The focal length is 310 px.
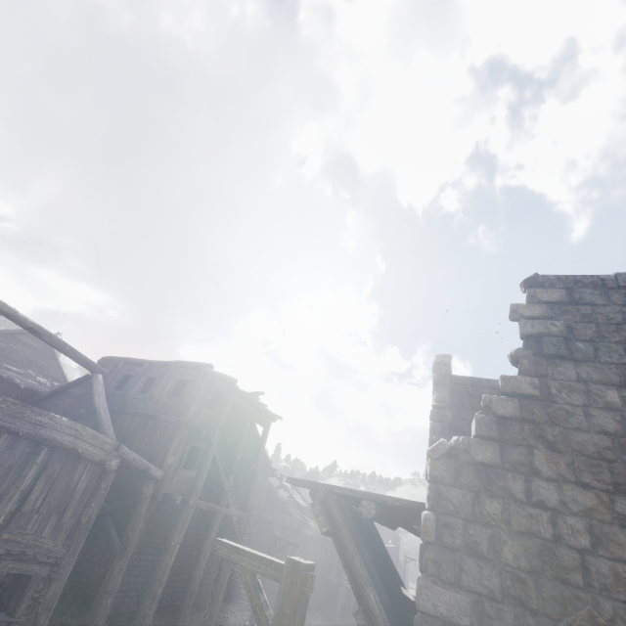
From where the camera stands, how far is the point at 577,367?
5520 millimetres

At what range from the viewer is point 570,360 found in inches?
221

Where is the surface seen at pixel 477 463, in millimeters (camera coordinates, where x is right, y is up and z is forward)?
(2690, -2451, 5109)

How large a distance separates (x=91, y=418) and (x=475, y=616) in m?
13.9

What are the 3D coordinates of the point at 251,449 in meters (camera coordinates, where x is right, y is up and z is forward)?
(-4.32, -9.63, 22.09)

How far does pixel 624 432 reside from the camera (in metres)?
4.81

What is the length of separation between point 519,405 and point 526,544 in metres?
2.03

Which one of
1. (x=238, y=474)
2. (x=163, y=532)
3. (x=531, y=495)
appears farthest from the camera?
(x=238, y=474)

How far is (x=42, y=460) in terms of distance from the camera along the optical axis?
9.09m

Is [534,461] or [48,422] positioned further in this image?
[48,422]

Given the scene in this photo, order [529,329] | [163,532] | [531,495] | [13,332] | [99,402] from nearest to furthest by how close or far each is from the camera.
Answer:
[531,495], [529,329], [99,402], [163,532], [13,332]

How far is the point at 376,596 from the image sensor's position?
16.2ft

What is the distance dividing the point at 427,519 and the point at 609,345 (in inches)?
175

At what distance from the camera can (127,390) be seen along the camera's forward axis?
17.0 metres

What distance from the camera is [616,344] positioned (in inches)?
218

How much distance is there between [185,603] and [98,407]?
9.63 meters

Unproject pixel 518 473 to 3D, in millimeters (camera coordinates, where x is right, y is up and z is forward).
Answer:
(3222, -2518, 4898)

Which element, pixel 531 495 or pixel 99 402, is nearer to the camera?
pixel 531 495

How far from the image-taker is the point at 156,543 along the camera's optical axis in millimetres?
15039

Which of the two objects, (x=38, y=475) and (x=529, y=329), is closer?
(x=529, y=329)

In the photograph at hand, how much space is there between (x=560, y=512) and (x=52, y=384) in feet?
98.4

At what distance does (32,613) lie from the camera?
874 cm

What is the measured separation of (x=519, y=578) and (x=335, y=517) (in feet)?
9.07
